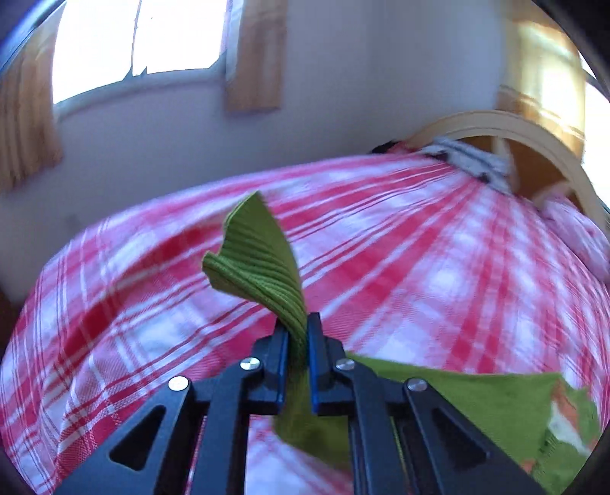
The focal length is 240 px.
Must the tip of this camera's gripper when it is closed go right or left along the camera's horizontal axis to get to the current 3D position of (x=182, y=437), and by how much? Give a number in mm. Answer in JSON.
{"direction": "left", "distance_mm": 32}

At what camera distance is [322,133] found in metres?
1.406

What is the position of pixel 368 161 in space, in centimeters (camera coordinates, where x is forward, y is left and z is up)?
(76.1, -24.5, 35.0)

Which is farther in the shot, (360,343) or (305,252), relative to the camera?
(305,252)

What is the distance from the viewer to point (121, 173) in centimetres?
79.3

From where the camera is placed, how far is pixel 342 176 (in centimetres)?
55.8

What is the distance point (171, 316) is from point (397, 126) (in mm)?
1844

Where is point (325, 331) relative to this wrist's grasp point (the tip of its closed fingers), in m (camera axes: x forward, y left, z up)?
(0.085, -0.025, -0.033)

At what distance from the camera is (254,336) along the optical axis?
0.202 meters

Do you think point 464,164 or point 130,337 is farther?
point 464,164

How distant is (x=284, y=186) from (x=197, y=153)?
807 millimetres

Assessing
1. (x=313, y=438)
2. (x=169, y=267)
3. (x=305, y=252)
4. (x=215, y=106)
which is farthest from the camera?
(x=215, y=106)

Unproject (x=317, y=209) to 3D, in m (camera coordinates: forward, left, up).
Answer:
(0.405, -0.032, 0.088)

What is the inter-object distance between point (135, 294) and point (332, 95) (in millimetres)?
1613

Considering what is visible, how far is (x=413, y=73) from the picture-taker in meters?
1.143

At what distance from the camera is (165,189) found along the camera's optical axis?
981 millimetres

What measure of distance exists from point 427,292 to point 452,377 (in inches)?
4.79

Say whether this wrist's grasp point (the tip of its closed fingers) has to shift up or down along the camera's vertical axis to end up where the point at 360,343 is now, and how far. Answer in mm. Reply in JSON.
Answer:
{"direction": "down", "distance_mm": 44}

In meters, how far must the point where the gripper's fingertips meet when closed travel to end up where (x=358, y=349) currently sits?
0.103

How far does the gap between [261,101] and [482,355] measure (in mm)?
1262

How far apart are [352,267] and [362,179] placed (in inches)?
14.30

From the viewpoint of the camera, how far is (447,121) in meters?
1.126

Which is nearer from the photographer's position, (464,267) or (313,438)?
(313,438)

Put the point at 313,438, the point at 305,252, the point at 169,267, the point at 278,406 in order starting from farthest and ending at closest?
the point at 305,252 > the point at 169,267 > the point at 313,438 > the point at 278,406

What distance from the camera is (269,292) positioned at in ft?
0.332

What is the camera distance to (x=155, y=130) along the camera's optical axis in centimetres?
80.9

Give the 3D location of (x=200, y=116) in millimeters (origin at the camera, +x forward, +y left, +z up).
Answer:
(910, 476, 695)
